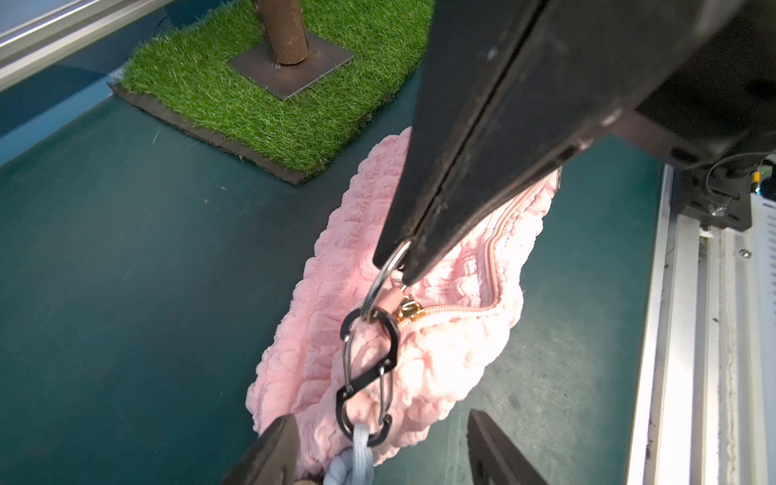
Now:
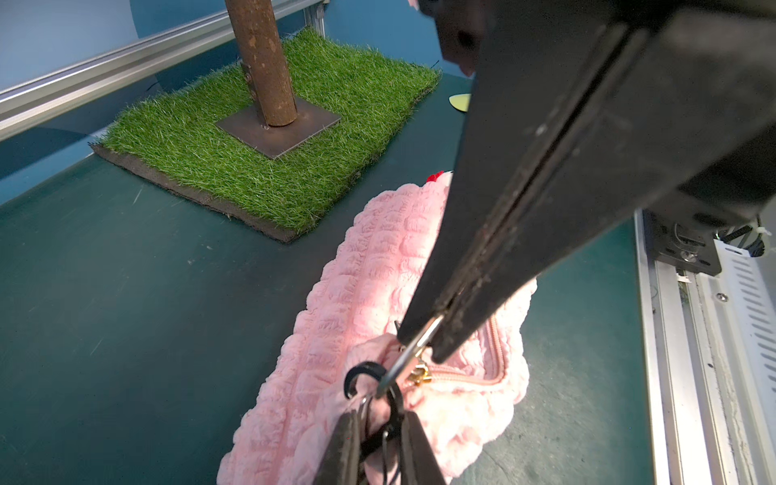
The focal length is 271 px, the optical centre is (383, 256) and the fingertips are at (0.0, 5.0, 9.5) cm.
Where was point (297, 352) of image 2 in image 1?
[308, 295]
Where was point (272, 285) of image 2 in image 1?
[282, 226]
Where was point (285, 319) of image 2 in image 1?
[296, 264]
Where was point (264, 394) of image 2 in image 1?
[280, 333]
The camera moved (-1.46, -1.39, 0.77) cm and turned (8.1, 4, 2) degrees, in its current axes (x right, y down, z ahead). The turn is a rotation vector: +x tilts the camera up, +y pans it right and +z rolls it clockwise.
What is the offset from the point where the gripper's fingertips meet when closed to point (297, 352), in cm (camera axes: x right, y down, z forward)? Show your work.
Same point in image 1: (308, 295)
Lens distortion: small, but non-square pixels can throw off triangulation
Depth ≈ 16.2 cm
Right of the camera ≈ -5.1 cm
Down from the camera ≈ 5.3 cm
From the fingertips = (right, down, depth) − fingertips = (-5.1, 5.3, 16.2) − (0.0, 5.0, 9.5) = (-5.1, 0.3, 6.7) cm
Between the fingers? no
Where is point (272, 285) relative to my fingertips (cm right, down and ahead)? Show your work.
Same point in image 1: (282, 226)
Lens distortion: small, but non-square pixels can throw off triangulation
Depth ≈ 26.4 cm
Right of the camera ≈ -10.8 cm
Down from the camera ≈ 2.6 cm
From the fingertips = (right, down, depth) − fingertips = (-10.8, 2.6, 26.4) − (0.0, 5.0, 9.5) = (-10.8, -2.4, 16.9) cm
Between the fingers? no
